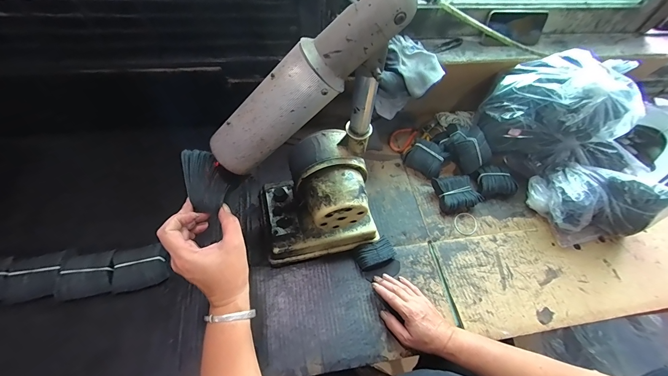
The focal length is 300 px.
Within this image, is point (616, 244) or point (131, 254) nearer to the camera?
point (131, 254)

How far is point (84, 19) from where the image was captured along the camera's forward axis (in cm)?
50.2

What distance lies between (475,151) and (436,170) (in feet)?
0.305

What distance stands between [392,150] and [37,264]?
0.729 meters

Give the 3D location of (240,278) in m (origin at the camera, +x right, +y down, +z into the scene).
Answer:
(-0.109, 0.106, 0.353)

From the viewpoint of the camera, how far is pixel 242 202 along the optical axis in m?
0.645

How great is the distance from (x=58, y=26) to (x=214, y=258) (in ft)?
1.642

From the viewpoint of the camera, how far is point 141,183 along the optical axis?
62.8 cm

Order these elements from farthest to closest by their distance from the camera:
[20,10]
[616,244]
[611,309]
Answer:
1. [616,244]
2. [611,309]
3. [20,10]

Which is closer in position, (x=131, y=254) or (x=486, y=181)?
(x=131, y=254)

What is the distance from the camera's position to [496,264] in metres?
0.623

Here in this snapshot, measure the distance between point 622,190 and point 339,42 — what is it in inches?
27.15

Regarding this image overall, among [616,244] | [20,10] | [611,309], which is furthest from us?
[616,244]

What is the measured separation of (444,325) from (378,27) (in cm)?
47.8

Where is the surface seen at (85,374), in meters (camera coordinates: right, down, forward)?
(-0.388, 0.292, 0.472)

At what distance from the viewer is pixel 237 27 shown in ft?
1.849

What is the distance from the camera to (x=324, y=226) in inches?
19.91

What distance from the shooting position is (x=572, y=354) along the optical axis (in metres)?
1.148

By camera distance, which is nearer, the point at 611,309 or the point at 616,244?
the point at 611,309

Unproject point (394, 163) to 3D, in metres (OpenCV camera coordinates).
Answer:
(0.148, -0.059, 0.734)

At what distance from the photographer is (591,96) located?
1.955 feet

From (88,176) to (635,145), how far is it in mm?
1341

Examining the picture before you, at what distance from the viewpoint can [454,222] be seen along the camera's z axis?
0.668 meters
